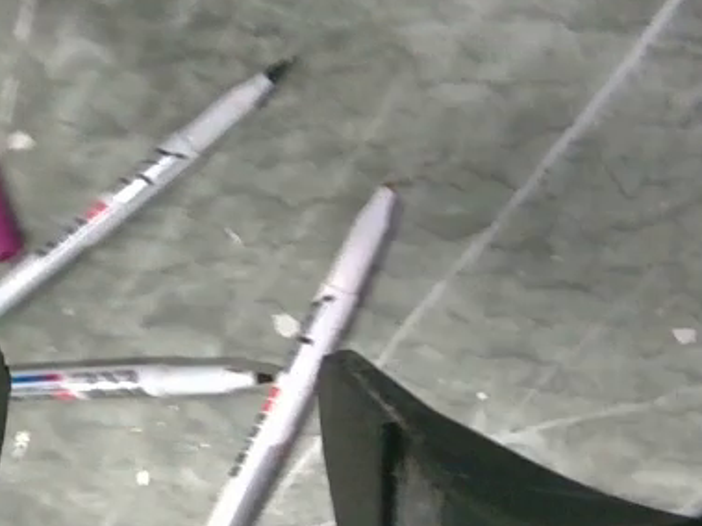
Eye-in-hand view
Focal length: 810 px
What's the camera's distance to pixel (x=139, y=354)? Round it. roughly 24cm
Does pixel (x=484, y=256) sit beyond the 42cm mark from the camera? no
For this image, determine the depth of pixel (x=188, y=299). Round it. roughly 24cm
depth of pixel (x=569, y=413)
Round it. roughly 21cm
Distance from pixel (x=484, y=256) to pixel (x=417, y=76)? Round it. roughly 5cm
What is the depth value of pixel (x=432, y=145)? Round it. roughly 22cm
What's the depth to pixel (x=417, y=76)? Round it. roughly 22cm
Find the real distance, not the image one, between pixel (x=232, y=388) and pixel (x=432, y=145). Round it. roughly 9cm
